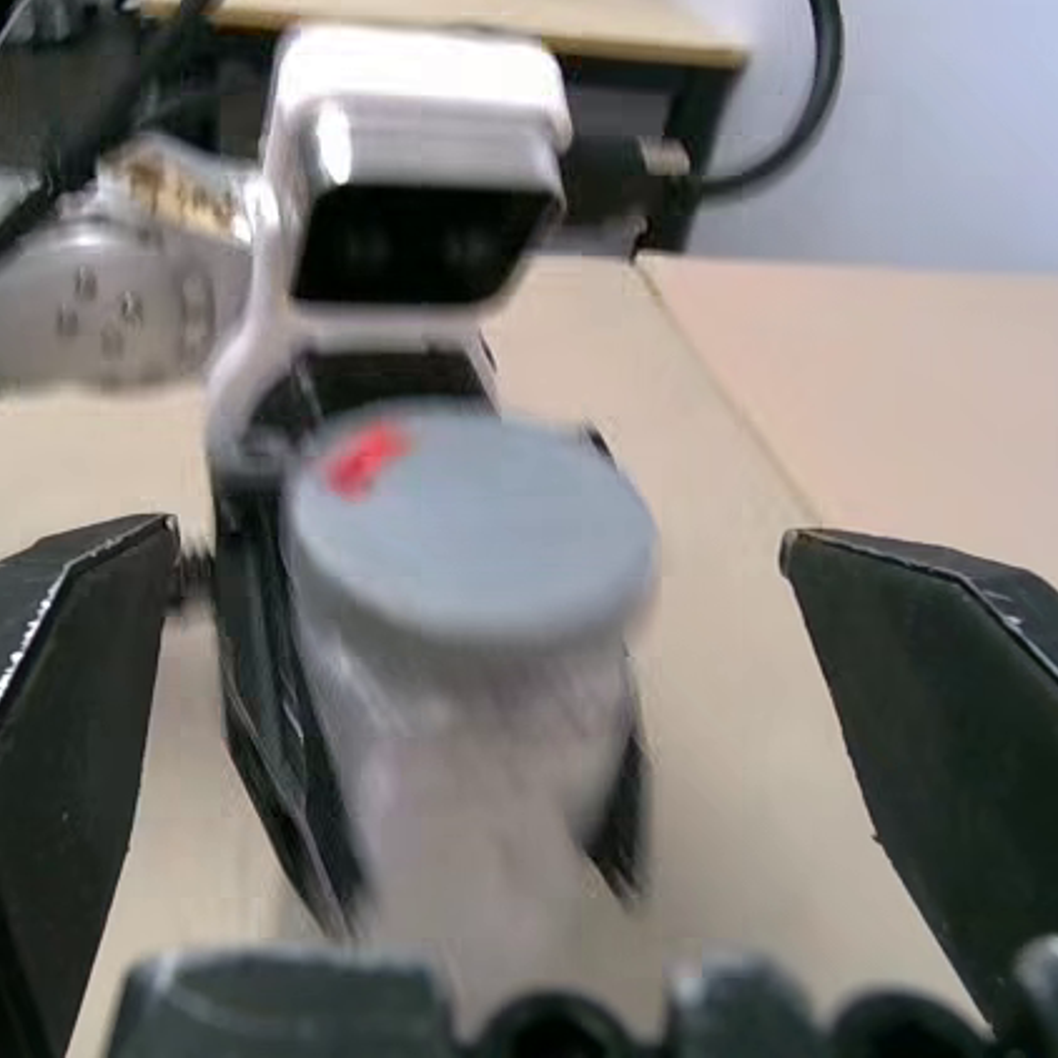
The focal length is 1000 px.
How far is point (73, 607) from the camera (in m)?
0.074
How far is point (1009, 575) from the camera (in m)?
0.077
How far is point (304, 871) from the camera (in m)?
0.138
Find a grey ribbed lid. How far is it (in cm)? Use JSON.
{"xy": [462, 530], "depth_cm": 11.6}
